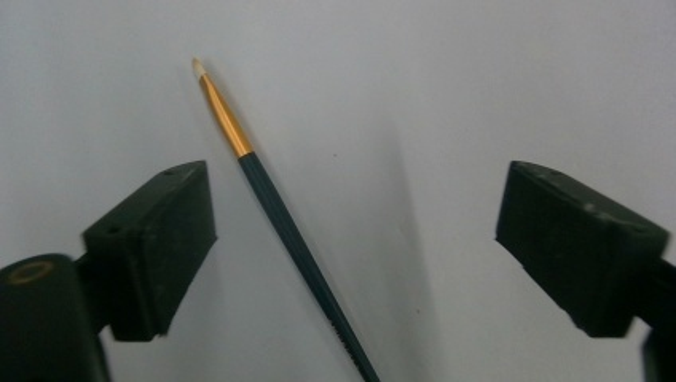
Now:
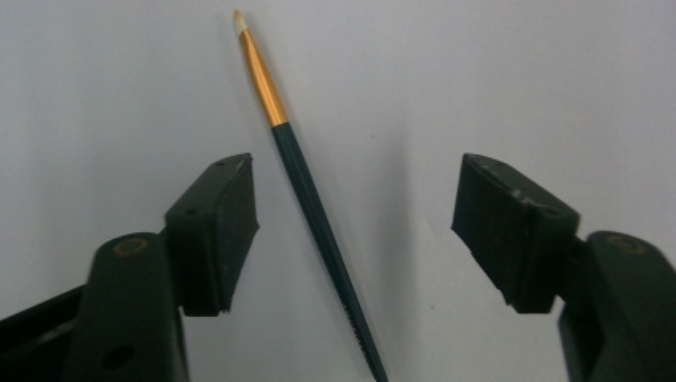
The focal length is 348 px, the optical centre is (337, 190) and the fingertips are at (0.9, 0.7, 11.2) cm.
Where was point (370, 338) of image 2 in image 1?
[364, 357]
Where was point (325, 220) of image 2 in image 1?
[299, 238]
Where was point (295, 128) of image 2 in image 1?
[261, 156]
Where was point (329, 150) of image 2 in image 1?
[296, 172]
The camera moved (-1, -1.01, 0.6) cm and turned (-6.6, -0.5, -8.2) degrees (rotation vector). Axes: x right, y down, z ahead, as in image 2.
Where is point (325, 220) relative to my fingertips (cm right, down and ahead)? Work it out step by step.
Same point in image 1: (299, 238)
Lens distortion: small
With the camera's turn undone = (299, 238) rotated by (6.6, 0.5, 8.2) degrees = (299, 192)
Parallax in y = 192 - 220 = -28 px
Pixels from centre = 192 - 190 = 2 px
Depth = (focal length * move down - pixels from centre * move ahead) / parallax = (348 * (-1.01) - 2 * 0.6) / (-28) = (-351.48 - 1.2) / (-28) = -352.68 / (-28) = 12.6 cm
Right of the camera = (x - centre x) * depth / focal length = (325 - 337) * 12.6 / 348 = -0.4 cm
Down from the camera = (y - centre y) * depth / focal length = (220 - 190) * 12.6 / 348 = 1.1 cm
From the fingertips = (right, down, depth) - fingertips = (-0.4, 1.1, 12.6) - (0.9, 0.7, 11.2) = (-1.3, 0.4, 1.4) cm
Would closing now pinch that exact spot? maybe
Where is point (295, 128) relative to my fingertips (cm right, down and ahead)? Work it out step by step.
Same point in image 1: (261, 156)
Lens distortion: small
With the camera's turn undone = (261, 156) rotated by (6.6, 0.5, 8.2) degrees = (271, 105)
Parallax in x = 271 - 295 = -24 px
Pixels from centre = 271 - 337 = -66 px
Depth = (focal length * move right - pixels from centre * move ahead) / parallax = (348 * (-1) - (-66) * 0.6) / (-24) = (-348 - (-39.6)) / (-24) = -308.4 / (-24) = 12.8 cm
Right of the camera = (x - centre x) * depth / focal length = (295 - 337) * 12.8 / 348 = -1.5 cm
Down from the camera = (y - centre y) * depth / focal length = (128 - 190) * 12.8 / 348 = -2.3 cm
From the fingertips = (right, down, depth) - fingertips = (-1.5, -2.3, 12.8) - (0.9, 0.7, 11.2) = (-2.4, -3.0, 1.6) cm
Would closing now pinch that exact spot? no
